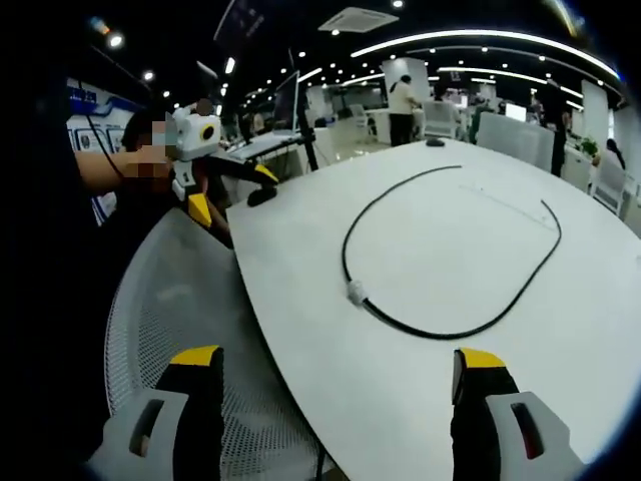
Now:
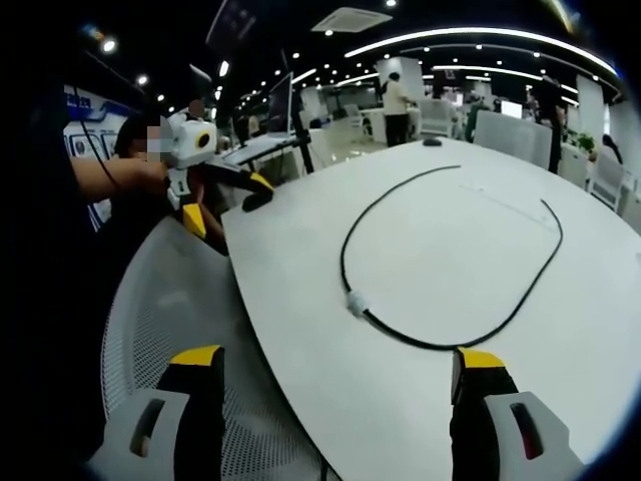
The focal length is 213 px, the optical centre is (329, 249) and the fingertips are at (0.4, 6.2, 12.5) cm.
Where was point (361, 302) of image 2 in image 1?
[361, 292]
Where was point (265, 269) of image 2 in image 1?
[269, 263]
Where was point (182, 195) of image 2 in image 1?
[187, 186]
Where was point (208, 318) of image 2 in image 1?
[212, 310]
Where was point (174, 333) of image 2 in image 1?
[178, 327]
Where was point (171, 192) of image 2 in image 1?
[176, 184]
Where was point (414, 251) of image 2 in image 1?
[414, 245]
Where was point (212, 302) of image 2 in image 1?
[216, 294]
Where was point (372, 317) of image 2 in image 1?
[371, 306]
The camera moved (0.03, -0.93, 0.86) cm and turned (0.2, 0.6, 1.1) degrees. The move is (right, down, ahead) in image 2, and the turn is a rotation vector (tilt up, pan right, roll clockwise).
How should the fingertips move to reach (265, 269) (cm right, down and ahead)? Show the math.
In image 1: (269, 263)
Lens distortion: small
Without the rotation = (269, 263) rotated by (-0.2, -0.6, -1.1) degrees = (267, 265)
Shift in y = 265 - 269 = -4 px, too small to triangulate
Depth ≈ 36.5 cm
Right of the camera ≈ -11.4 cm
Down from the camera ≈ 3.5 cm
Offset = (right, down, depth) - fingertips = (-11.4, 3.5, 36.5) - (0.4, 6.2, 12.5) = (-11.8, -2.7, 24.0) cm
Between the fingers? no
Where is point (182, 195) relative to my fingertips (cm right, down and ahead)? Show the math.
In image 1: (187, 186)
Lens distortion: too large to triangulate
Depth ≈ 22.2 cm
Right of the camera ≈ -19.2 cm
Down from the camera ≈ -7.0 cm
Offset = (right, down, depth) - fingertips = (-19.2, -7.0, 22.2) - (0.4, 6.2, 12.5) = (-19.6, -13.2, 9.7) cm
Between the fingers? no
